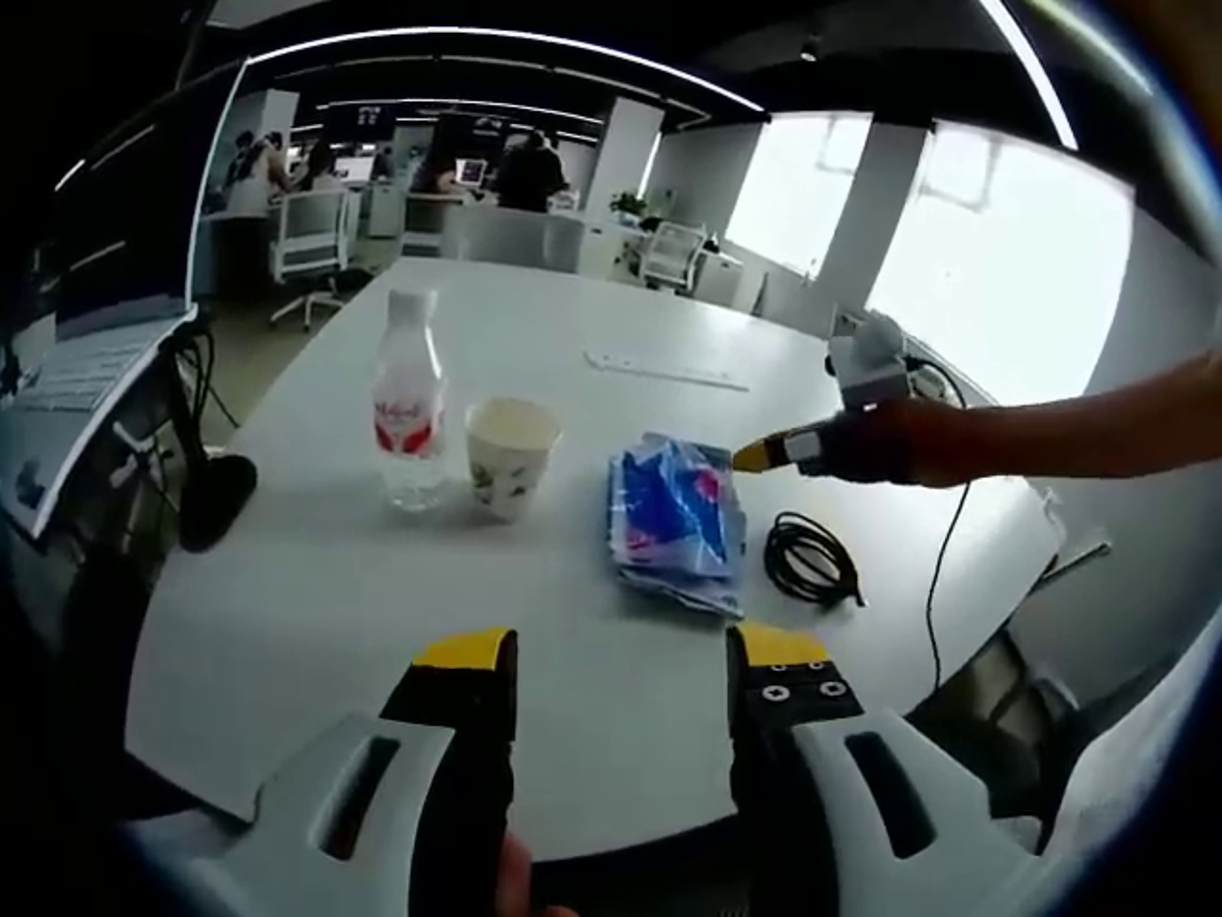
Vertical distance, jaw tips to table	13.6 centimeters
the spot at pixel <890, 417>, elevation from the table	17.1 centimeters
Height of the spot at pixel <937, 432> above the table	18.6 centimeters
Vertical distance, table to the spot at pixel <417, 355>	13.2 centimeters
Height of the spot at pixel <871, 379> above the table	18.8 centimeters
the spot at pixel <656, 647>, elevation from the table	0.0 centimeters
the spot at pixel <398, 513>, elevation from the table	0.0 centimeters
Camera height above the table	24.7 centimeters
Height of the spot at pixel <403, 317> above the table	15.7 centimeters
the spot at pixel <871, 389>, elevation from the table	18.1 centimeters
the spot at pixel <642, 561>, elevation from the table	2.4 centimeters
